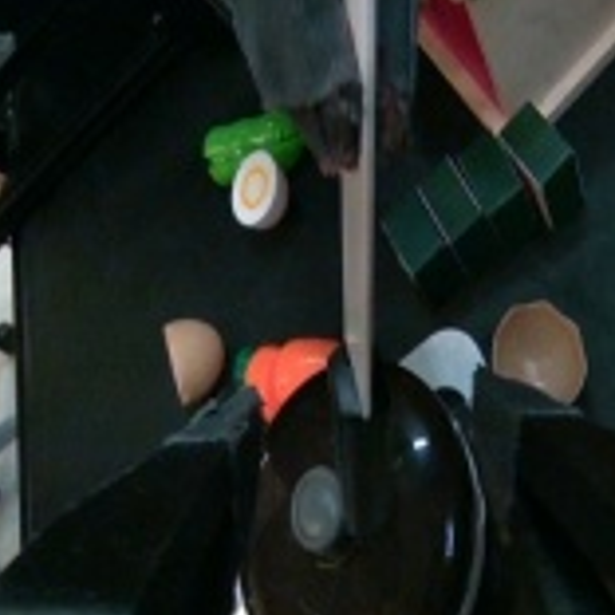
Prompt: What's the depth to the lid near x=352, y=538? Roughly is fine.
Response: 245 mm

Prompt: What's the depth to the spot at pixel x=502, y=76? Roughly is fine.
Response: 330 mm

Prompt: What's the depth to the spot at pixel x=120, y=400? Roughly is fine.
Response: 473 mm

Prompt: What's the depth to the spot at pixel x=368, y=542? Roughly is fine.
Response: 248 mm

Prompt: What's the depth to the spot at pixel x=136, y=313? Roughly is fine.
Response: 494 mm

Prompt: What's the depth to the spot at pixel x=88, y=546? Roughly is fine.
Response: 85 mm

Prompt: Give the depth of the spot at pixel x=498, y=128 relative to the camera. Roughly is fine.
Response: 359 mm

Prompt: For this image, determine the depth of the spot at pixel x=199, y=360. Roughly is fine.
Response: 406 mm

